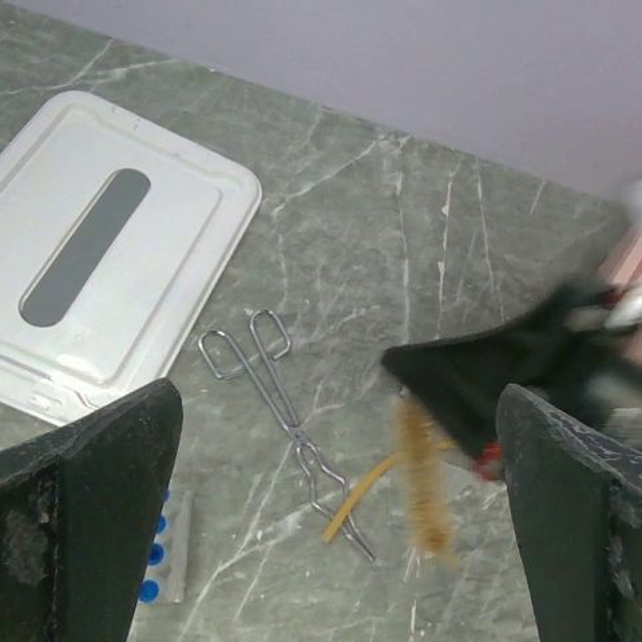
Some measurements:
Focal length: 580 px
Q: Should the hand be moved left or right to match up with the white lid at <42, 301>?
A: Left.
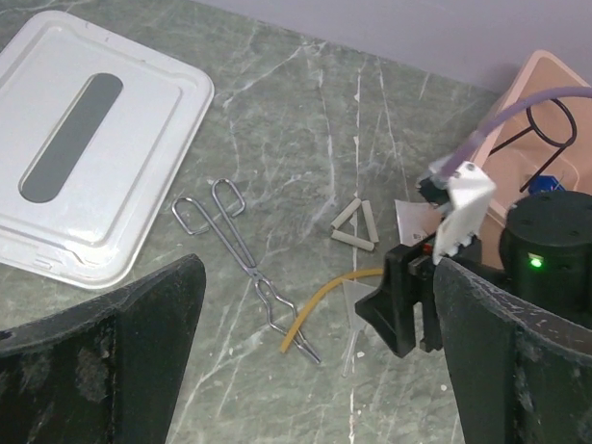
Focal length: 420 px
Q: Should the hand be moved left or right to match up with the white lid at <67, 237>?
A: Left.
